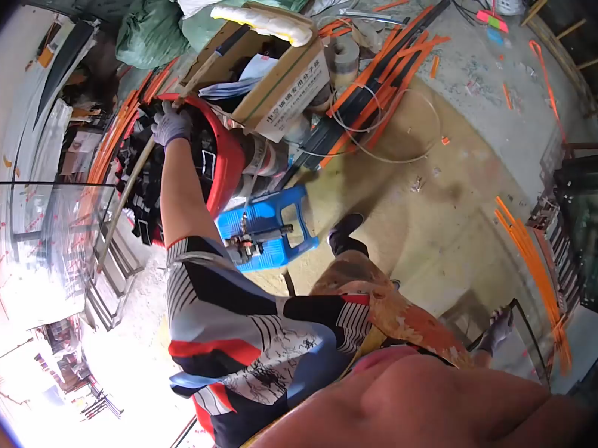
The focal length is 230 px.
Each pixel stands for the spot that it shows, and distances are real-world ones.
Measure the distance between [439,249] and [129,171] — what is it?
4.946 feet

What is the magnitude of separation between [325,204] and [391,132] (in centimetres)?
55.7

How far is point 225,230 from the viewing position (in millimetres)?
928

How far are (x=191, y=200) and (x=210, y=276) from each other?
12.6 centimetres

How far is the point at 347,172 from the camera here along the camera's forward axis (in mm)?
1239

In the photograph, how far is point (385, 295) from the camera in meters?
0.269

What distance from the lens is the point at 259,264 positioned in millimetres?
925

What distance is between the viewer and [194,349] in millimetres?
146

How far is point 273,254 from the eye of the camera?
2.959 ft

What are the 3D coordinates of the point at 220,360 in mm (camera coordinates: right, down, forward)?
(-54, 94, 131)

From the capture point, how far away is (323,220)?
1321mm

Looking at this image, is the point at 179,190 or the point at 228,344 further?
the point at 179,190

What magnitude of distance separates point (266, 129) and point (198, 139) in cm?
25.2

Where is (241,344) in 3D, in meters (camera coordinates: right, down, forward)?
(-0.040, 0.085, 0.142)

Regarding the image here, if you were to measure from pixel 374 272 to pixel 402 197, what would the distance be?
27.53 inches

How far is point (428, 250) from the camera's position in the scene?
3.897ft

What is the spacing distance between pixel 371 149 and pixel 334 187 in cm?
30.2

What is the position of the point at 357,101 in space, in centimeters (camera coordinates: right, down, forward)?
(32.2, -67.3, 110.2)

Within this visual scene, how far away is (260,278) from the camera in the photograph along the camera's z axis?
144.8 cm
